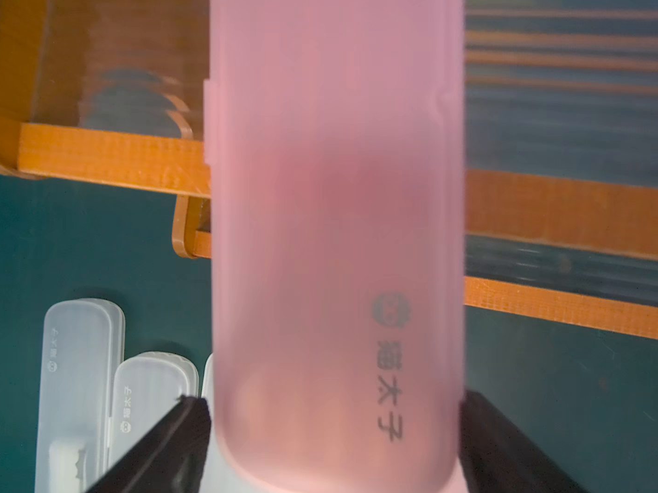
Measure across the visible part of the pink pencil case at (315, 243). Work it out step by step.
Real size ≈ 6.6 cm
Edge pixels: (213, 243), (462, 243)
Size in pixels = 462 − 213 = 249 px
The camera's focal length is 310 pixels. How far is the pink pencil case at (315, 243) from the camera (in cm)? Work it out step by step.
Depth = focal length × real size / size in pixels = 310 × 6.6 / 249 = 8.2 cm
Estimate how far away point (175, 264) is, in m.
0.293
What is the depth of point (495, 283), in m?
0.231
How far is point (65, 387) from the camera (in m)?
0.296
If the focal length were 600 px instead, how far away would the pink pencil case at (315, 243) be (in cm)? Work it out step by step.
Depth = focal length × real size / size in pixels = 600 × 6.6 / 249 = 15.9 cm
